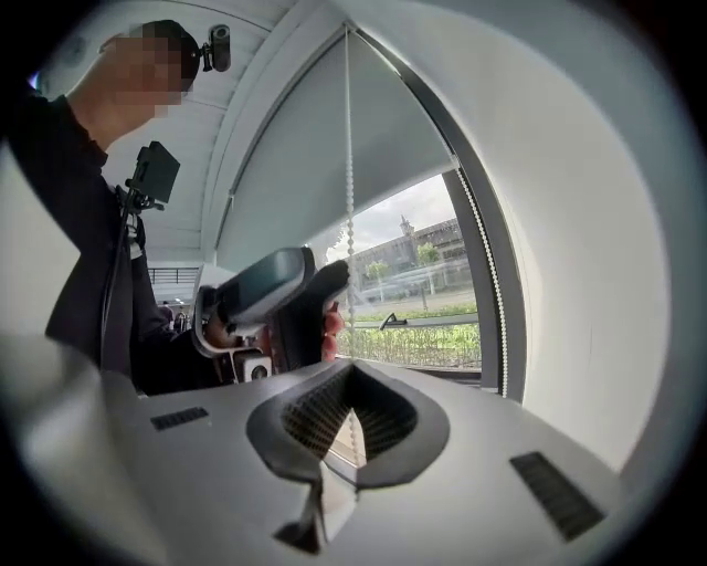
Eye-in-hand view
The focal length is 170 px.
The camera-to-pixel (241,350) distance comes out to 130 mm.
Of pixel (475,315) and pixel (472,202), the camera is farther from pixel (475,315).
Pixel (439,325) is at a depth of 611 mm.
